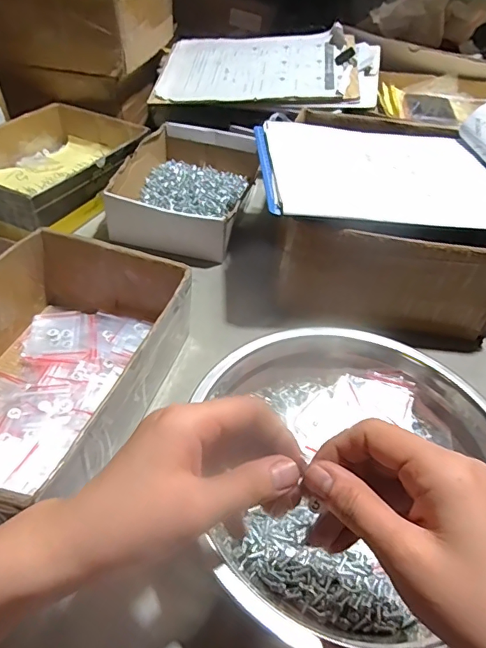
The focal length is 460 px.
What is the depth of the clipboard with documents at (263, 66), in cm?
76.3
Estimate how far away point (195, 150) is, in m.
0.620
